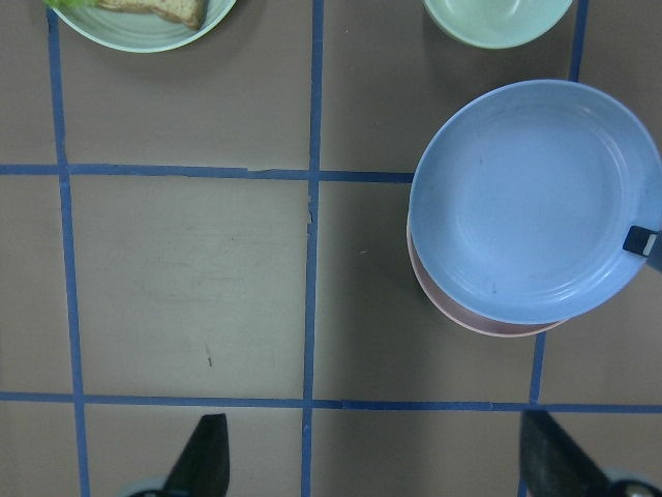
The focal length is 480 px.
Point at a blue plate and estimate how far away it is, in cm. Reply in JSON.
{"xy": [534, 181], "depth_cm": 41.6}
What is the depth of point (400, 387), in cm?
51.5
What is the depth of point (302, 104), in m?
0.459
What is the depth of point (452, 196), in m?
0.418
